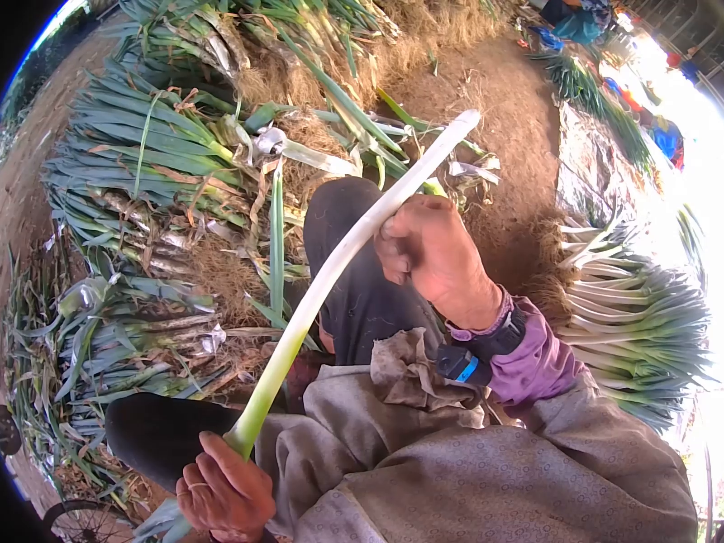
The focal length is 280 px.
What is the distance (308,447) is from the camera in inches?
11.37

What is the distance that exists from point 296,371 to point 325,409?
0.407 feet

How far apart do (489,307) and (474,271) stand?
37mm

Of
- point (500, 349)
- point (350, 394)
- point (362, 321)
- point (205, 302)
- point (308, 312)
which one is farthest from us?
point (205, 302)

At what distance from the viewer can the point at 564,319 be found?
606 mm

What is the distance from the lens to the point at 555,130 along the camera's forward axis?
42.87 inches

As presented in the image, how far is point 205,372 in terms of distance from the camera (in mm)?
616

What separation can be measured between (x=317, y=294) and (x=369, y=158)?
2.187 feet

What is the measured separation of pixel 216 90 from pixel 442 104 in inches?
32.19

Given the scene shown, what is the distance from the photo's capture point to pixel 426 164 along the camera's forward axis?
22.2 cm

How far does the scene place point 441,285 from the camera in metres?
0.222

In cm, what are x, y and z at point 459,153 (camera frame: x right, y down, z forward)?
(34.1, -42.7, 89.1)

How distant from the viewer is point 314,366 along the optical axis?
454mm

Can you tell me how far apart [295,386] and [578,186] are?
4.575ft

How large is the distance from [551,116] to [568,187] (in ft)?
1.668

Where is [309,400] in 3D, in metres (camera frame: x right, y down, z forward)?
(-0.082, 0.190, 0.377)

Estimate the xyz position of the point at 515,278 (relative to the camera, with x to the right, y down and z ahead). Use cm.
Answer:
(51.8, 1.9, 84.2)

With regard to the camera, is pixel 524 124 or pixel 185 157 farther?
pixel 524 124

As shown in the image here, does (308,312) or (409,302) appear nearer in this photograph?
(308,312)

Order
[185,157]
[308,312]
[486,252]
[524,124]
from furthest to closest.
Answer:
1. [524,124]
2. [486,252]
3. [185,157]
4. [308,312]

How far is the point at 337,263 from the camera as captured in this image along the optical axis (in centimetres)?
21.5

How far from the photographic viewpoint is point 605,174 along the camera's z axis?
3.468 ft

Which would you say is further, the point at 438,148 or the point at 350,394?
the point at 350,394
